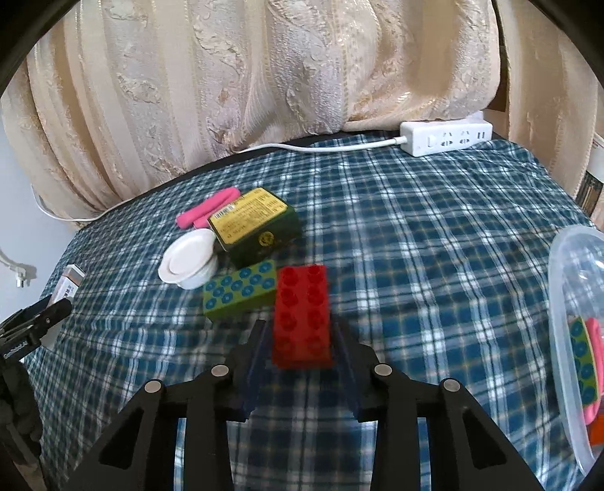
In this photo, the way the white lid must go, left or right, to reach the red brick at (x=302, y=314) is right.
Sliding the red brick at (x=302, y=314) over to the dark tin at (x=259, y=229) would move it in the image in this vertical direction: up.
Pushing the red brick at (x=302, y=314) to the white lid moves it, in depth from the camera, farther
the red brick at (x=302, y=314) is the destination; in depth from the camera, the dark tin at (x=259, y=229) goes closer
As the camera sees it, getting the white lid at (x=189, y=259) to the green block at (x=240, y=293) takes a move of 5.9 cm to the right, 2.5 cm down and 3.4 cm back.
